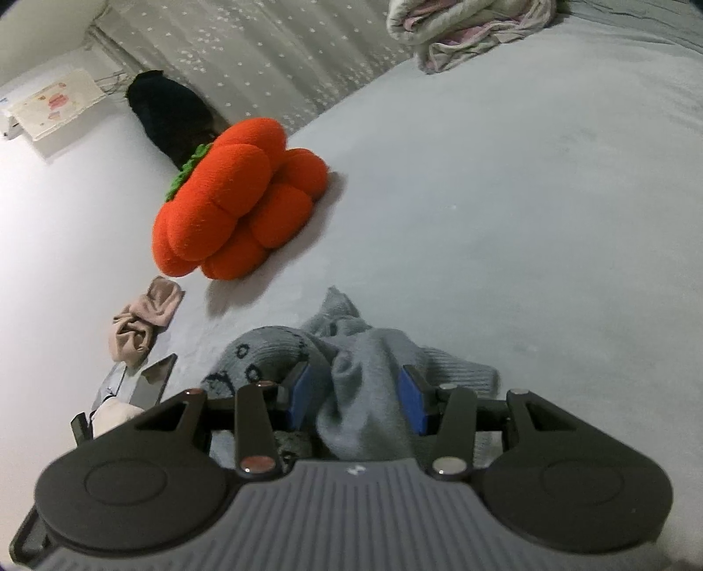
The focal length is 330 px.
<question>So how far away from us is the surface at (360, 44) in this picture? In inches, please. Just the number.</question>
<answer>66.9</answer>
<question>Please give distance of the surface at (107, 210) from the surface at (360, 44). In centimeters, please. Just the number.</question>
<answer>196.0</answer>
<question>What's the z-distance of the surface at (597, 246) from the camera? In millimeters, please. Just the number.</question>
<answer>198</answer>
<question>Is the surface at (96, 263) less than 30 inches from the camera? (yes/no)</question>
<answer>No.</answer>
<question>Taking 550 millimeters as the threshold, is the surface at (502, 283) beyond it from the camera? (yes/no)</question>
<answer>No.</answer>
